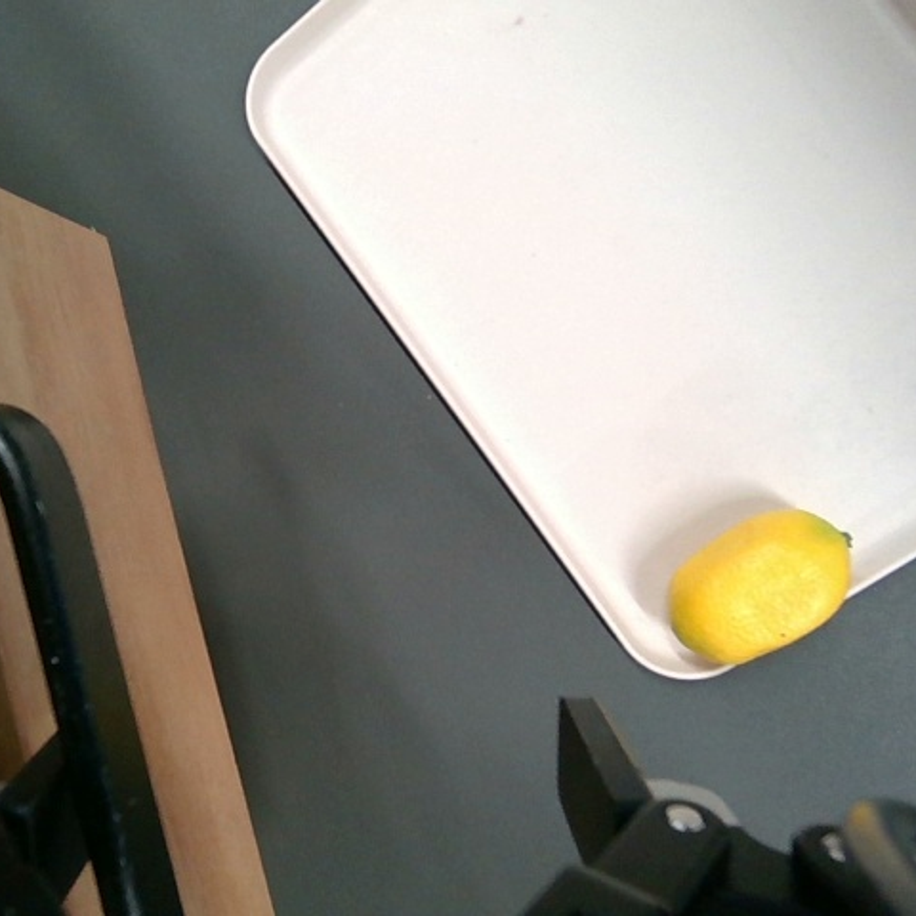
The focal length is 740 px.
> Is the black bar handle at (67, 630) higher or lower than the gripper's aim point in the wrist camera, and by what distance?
1.3 inches up
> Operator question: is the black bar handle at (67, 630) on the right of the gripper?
no
